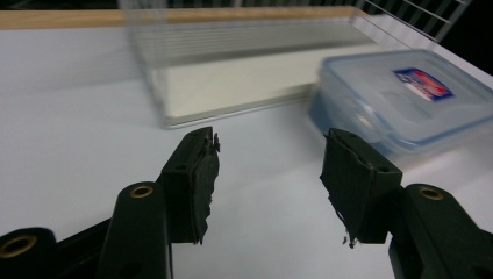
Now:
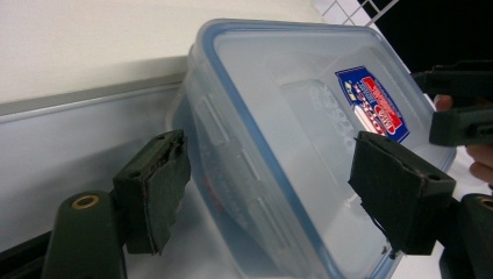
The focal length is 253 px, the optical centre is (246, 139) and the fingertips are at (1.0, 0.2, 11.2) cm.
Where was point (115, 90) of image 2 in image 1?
[270, 102]
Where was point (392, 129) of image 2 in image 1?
[437, 93]
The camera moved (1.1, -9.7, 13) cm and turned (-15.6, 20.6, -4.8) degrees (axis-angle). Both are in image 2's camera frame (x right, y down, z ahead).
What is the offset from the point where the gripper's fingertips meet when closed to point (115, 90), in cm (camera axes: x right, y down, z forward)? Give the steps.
Match in image 1: (270, 102)
Lens distortion: small
Without the rotation = (270, 102) rotated by (15.6, -20.6, 4.8) degrees = (182, 22)
Disparity in y = 22 - 90 = -68 px
Pixels from centre = 22 - 139 = -117 px
Depth = (focal length * move down - pixels from centre * move ahead) / disparity = (253 * (-9.7) - (-117) * 13) / (-68) = (-2454.1 - (-1521)) / (-68) = -933.1 / (-68) = 13.7 cm
Right of the camera = (x - centre x) * depth / focal length = (115 - 246) * 13.7 / 253 = -7.1 cm
Down from the camera = (y - centre y) * depth / focal length = (90 - 139) * 13.7 / 253 = -2.7 cm
Offset = (right, down, depth) - fingertips = (-7.1, -2.7, 13.7) - (1.0, 0.2, 11.2) = (-8.1, -2.9, 2.5) cm
If I closed now, would that point be between the fingertips? no
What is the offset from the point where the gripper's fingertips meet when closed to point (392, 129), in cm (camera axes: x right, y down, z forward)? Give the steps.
Match in image 1: (437, 93)
Lens distortion: small
Without the rotation = (437, 93) rotated by (15.6, -20.6, 4.8) degrees = (334, 43)
Disparity in y = 43 - 129 = -86 px
Pixels from centre = 43 - 139 = -96 px
Depth = (focal length * move down - pixels from centre * move ahead) / disparity = (253 * (-9.7) - (-96) * 13) / (-86) = (-2454.1 - (-1248)) / (-86) = -1206.1 / (-86) = 14.0 cm
Right of the camera = (x - centre x) * depth / focal length = (392 - 246) * 14.0 / 253 = 8.1 cm
Down from the camera = (y - centre y) * depth / focal length = (129 - 139) * 14.0 / 253 = -0.6 cm
Offset = (right, down, depth) - fingertips = (8.1, -0.6, 14.0) - (1.0, 0.2, 11.2) = (7.1, -0.8, 2.8) cm
If I closed now, would that point be between the fingertips? no
